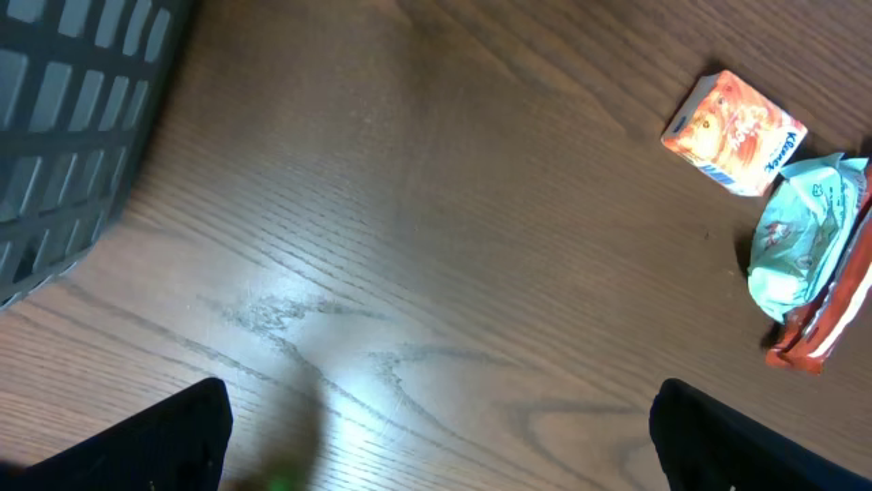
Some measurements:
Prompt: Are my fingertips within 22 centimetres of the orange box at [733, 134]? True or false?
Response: false

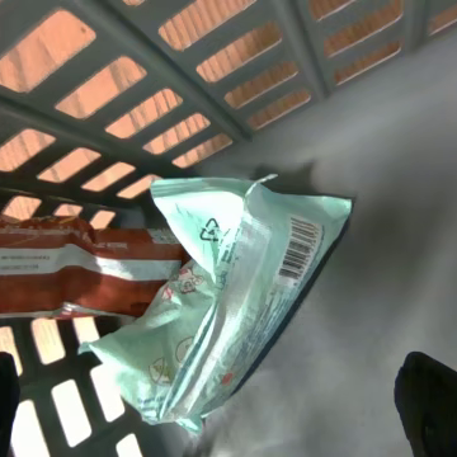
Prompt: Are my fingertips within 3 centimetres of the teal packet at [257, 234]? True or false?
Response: false

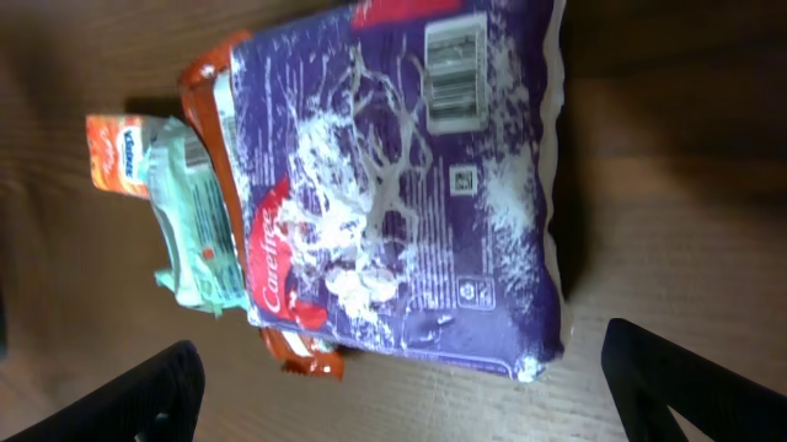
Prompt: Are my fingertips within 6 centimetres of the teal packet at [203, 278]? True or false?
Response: false

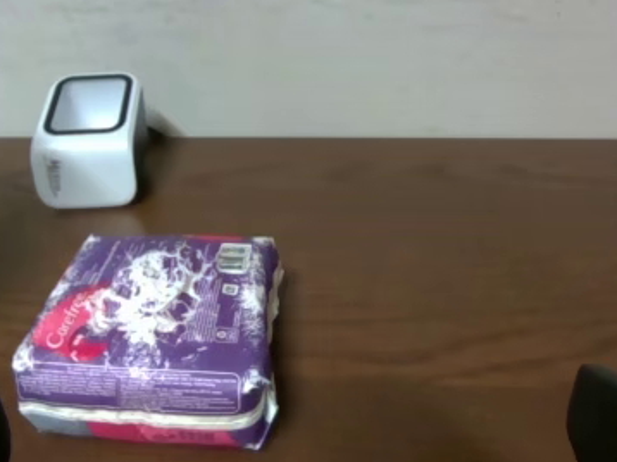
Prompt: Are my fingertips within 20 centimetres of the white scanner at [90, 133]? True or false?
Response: false

